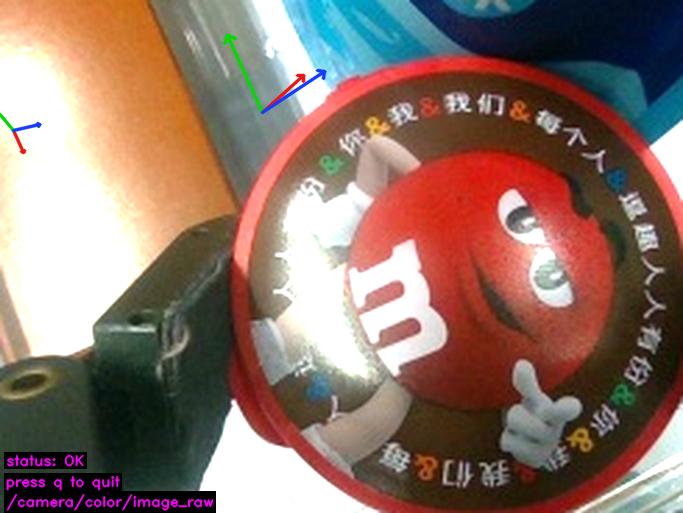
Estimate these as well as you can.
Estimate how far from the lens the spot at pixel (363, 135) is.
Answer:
Depth: 8.5 centimeters.
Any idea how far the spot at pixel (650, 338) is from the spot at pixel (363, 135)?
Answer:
They're about 5.0 centimeters apart.
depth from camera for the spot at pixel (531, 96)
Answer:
Close to 8.1 centimeters.
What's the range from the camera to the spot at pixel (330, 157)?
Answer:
Approximately 8.6 centimeters.
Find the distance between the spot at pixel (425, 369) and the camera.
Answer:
It's roughly 8.6 centimeters from the lens.
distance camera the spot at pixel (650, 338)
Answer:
Roughly 8.3 centimeters from the viewpoint.
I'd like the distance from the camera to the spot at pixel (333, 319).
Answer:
I'd estimate 8.7 centimeters.
